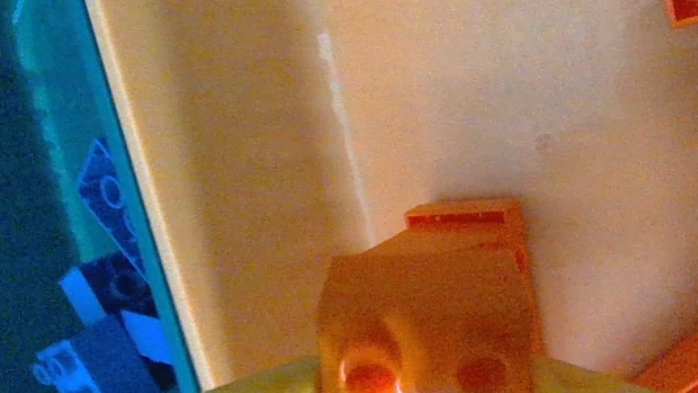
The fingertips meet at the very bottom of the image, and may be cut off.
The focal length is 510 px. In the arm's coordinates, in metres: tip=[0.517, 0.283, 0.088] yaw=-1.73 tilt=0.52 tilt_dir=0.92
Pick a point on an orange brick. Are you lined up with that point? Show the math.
Orange brick: pixel (430, 317)
Spot straight below the gripper: (424, 381)
Offset right in the image: about 0.007 m
Offset up in the image: about 0.020 m
Image right, in the arm's axes = (cos(yaw), sin(yaw)) = (cos(-1.73), sin(-1.73)) = (-0.159, -0.987)
Image up, in the arm's axes = (-sin(yaw), cos(yaw)) = (0.987, -0.159)
Move = offset right * image right + offset up * image up = 0.007 * (-0.159, -0.987) + 0.020 * (0.987, -0.159) = (0.019, -0.010) m
Goal = tip + move = (0.517, 0.283) + (0.019, -0.010) = (0.536, 0.273) m
Distance to move = sqrt(0.019^2 + (-0.010)^2) = 0.021 m
Lined up (within 0.02 m)? 0.021 >= 0.02, so no
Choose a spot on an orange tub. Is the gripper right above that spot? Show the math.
Orange tub: pixel (455, 41)
Spot straight below the gripper: (424, 381)
Offset right in the image: about -0.020 m, after correcting for the viewing angle (in raw pixels, the point is right of the landing spot)
Offset up in the image: about 0.064 m
Image right, in the arm's axes = (cos(yaw), sin(yaw)) = (cos(-1.73), sin(-1.73)) = (-0.159, -0.987)
Image up, in the arm's axes = (-sin(yaw), cos(yaw)) = (0.987, -0.159)
Move = offset right * image right + offset up * image up = -0.020 * (-0.159, -0.987) + 0.064 * (0.987, -0.159) = (0.066, 0.010) m
Goal = tip + move = (0.517, 0.283) + (0.066, 0.010) = (0.583, 0.293) m
Distance to move = sqrt(0.066^2 + 0.010^2) = 0.067 m
Lined up (within 0.02 m)? 0.067 >= 0.02, so no
